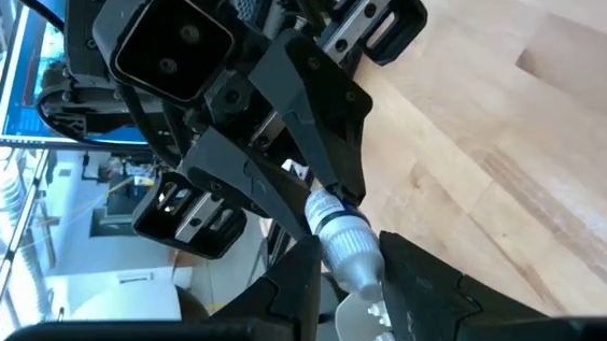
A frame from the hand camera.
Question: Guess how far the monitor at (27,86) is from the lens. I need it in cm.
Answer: Somewhere near 107.7 centimeters.

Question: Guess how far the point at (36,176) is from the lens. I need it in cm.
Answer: Somewhere near 451.9 centimeters.

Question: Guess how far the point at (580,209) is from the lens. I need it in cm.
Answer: Somewhere near 25.8 centimeters.

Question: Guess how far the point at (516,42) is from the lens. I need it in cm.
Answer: Somewhere near 31.3 centimeters.

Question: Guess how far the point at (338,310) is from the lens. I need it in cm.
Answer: Somewhere near 42.5 centimeters.

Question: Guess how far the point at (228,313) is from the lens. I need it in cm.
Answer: Somewhere near 6.0 centimeters.

